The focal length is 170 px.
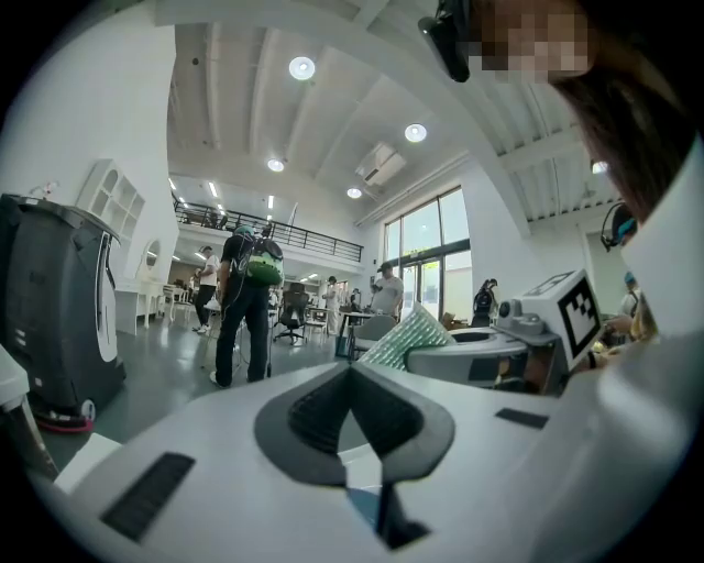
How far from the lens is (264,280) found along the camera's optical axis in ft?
3.77

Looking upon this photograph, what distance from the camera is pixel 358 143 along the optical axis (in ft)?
14.19

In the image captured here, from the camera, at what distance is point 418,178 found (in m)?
4.60

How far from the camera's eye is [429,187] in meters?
4.66

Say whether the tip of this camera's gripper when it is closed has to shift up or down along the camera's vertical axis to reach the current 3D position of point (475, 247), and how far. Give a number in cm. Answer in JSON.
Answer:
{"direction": "up", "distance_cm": 86.3}

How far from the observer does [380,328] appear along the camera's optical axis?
1.60 meters

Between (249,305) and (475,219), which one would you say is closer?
(249,305)

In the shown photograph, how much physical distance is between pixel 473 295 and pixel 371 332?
9.870ft

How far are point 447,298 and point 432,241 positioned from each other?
6.001 feet

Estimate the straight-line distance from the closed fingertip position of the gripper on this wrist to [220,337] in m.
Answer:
1.48

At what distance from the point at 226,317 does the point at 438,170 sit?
5623mm

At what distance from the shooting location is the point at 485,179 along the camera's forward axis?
10.024ft

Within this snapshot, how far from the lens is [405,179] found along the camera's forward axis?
202.44 inches

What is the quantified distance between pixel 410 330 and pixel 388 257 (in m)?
6.59

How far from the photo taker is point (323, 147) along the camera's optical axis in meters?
4.75

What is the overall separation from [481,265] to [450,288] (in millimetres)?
1126

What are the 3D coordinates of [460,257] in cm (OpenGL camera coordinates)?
(293.6, 67.0, -398.4)

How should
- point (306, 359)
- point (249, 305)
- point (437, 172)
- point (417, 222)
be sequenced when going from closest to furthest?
point (249, 305) < point (306, 359) < point (437, 172) < point (417, 222)

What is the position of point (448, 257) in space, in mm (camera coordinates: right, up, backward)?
(2763, 708, -4316)

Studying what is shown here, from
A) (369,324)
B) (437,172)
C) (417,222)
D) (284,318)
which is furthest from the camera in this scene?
(417,222)

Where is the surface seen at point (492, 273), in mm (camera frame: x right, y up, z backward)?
(3012, 203, -2928)

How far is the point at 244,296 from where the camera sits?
1.18 m

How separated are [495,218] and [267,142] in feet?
24.27

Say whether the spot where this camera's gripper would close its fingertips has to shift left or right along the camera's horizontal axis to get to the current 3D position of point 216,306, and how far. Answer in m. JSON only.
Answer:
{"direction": "left", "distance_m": 1.216}

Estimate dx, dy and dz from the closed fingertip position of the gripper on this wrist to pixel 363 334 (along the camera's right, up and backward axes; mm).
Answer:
(117, -467, -1501)
